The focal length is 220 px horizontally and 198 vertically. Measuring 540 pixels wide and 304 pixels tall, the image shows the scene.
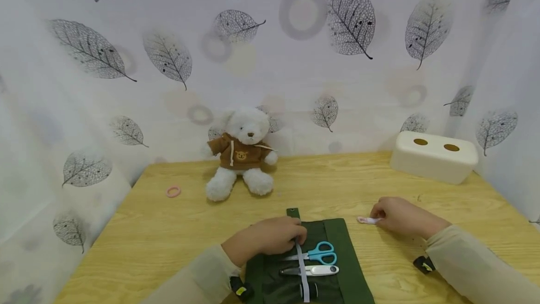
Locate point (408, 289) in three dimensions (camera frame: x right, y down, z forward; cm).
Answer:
(25.0, 27.7, 39.2)

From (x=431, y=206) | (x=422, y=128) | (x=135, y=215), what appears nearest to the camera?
(x=431, y=206)

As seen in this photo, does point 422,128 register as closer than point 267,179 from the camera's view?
No

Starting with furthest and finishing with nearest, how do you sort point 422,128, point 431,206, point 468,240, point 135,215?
point 422,128
point 135,215
point 431,206
point 468,240

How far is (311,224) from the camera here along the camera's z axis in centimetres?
50.5

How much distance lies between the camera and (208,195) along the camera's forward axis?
1.853 ft

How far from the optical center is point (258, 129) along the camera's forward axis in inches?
22.72

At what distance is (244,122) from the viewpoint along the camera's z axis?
570 millimetres

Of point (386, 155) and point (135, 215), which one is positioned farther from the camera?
point (386, 155)

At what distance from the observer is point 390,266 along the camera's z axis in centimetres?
42.4

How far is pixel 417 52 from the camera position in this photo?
50.9 cm

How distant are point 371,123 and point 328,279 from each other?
1.532 ft

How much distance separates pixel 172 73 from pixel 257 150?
1.008ft

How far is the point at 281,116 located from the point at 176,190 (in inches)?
15.42

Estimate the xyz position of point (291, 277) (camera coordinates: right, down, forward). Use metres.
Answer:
(0.041, 0.268, 0.416)

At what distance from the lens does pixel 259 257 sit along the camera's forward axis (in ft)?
1.49

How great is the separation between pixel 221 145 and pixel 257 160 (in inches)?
4.44

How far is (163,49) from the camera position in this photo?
0.51 m

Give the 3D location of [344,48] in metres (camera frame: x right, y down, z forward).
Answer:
(0.171, -0.264, 0.506)

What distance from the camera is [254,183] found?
1.882 feet

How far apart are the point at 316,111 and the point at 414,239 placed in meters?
0.41

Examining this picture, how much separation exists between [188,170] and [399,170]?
643 millimetres

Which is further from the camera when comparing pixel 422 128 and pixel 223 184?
pixel 422 128
